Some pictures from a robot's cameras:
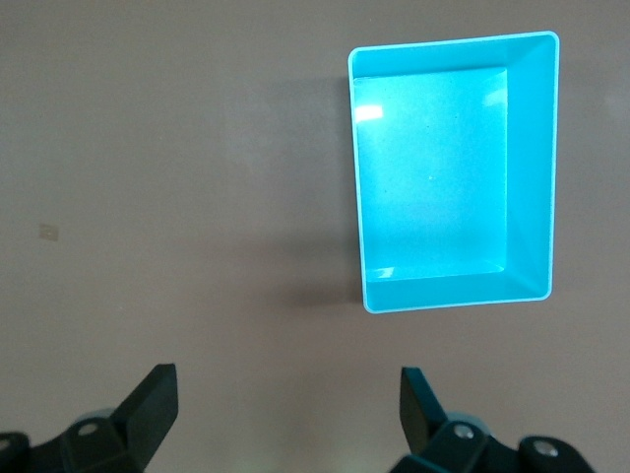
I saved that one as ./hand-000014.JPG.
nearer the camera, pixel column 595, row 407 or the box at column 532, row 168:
The box at column 532, row 168.
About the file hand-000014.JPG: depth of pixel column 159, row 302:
58.6cm.
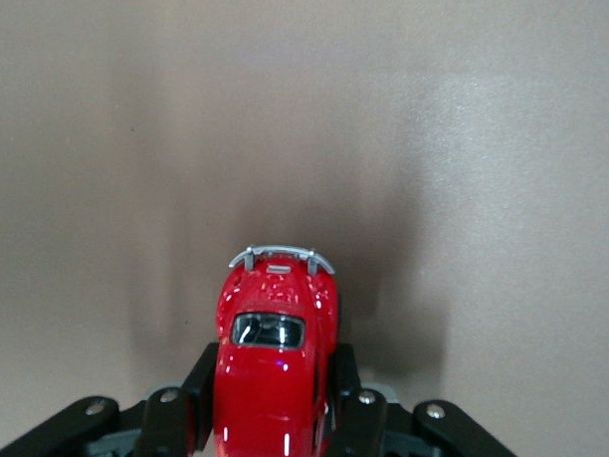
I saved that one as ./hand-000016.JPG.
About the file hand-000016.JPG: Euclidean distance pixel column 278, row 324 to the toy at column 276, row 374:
1.5cm.
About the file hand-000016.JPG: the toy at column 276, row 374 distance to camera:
11.7cm.
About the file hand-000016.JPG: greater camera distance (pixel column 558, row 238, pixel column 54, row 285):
Pixel column 54, row 285.
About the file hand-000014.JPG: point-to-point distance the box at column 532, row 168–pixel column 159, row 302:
56.6cm.
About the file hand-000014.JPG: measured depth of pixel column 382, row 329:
59.1cm.
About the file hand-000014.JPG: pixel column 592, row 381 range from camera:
60.3cm.
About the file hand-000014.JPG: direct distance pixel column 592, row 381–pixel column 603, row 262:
19.6cm.
